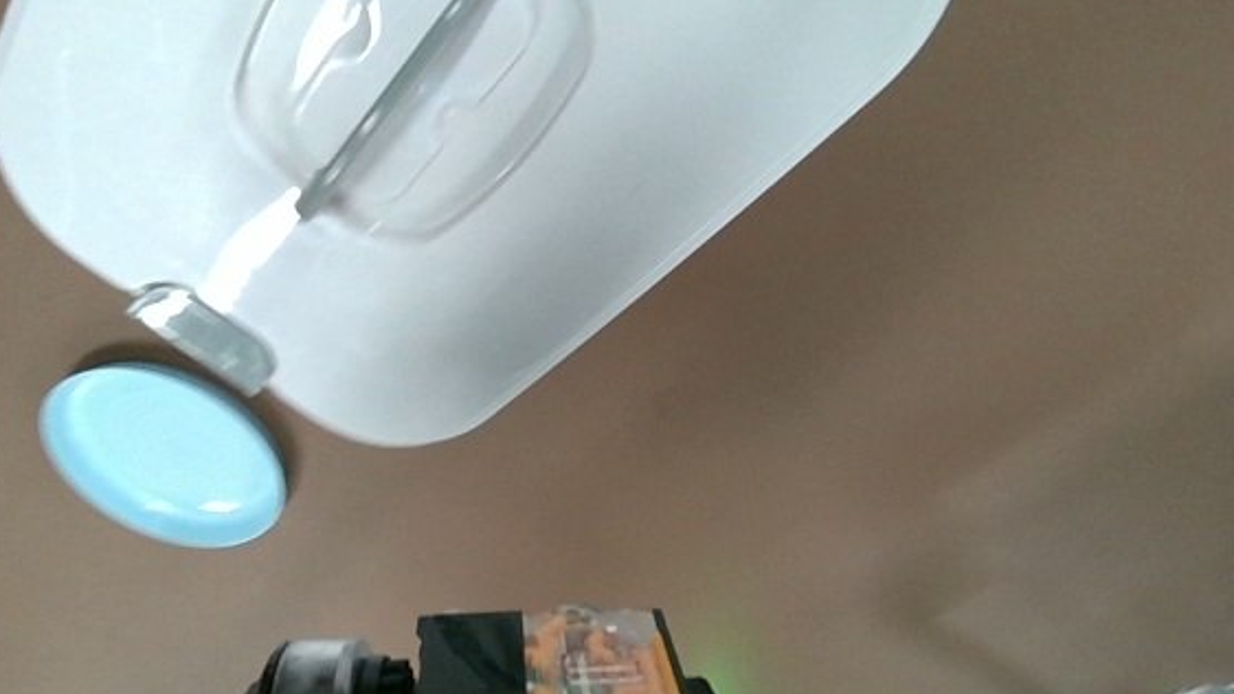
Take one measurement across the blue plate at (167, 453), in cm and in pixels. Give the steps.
Physical size ≈ 19.3 cm
Edges: (45, 405), (283, 501)
Size in pixels = √((283 − 45)² + (501 − 405)²) = 257 px
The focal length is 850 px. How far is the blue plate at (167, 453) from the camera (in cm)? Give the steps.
Depth = focal length × physical size ÷ size in pixels = 850 × 19.3 ÷ 257 = 63.8 cm
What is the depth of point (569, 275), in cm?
33.7
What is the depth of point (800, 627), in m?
0.70
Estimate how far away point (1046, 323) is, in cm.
49.1
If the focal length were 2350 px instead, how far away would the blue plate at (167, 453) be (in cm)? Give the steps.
Depth = focal length × physical size ÷ size in pixels = 2350 × 19.3 ÷ 257 = 176.5 cm
